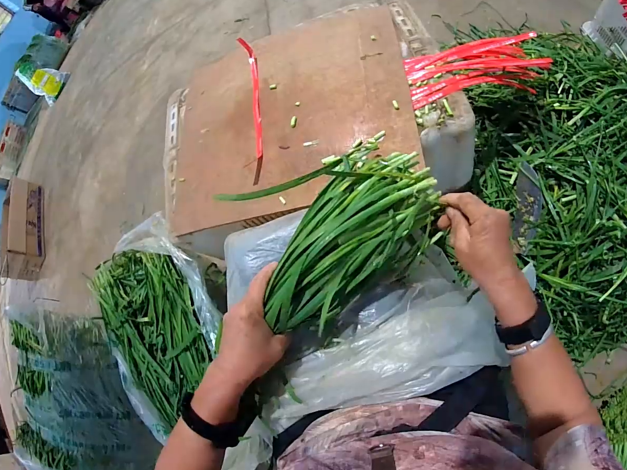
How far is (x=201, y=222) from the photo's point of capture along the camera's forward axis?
20.77 inches

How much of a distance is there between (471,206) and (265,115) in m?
0.38

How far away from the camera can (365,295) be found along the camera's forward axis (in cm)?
37.8

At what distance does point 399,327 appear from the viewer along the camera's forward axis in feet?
1.17

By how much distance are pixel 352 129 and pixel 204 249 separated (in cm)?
34.4

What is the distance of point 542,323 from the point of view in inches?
10.27

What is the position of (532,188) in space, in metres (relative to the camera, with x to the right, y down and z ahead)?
(0.421, -0.097, 0.519)

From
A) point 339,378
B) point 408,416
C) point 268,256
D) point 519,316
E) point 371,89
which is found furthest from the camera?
point 371,89

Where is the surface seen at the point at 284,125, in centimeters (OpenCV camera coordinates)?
(-5.2, -17.8, 50.7)

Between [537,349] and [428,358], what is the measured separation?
0.12m

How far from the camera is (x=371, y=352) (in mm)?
346

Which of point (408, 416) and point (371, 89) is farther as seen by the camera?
point (371, 89)

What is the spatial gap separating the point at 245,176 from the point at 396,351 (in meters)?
0.35

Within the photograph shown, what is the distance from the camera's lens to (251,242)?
426 millimetres

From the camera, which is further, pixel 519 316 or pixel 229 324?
pixel 229 324

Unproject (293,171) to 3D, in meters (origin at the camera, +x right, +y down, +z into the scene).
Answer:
(-0.032, -0.097, 0.488)

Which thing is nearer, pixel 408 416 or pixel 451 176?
pixel 408 416

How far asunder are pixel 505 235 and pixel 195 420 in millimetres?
385

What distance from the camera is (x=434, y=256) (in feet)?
1.65

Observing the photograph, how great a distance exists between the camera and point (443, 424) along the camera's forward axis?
28.7 cm

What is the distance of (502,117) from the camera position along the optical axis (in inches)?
23.72

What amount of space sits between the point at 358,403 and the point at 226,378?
0.513 feet

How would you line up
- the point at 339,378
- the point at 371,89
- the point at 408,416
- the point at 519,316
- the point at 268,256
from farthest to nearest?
the point at 371,89 → the point at 268,256 → the point at 339,378 → the point at 408,416 → the point at 519,316
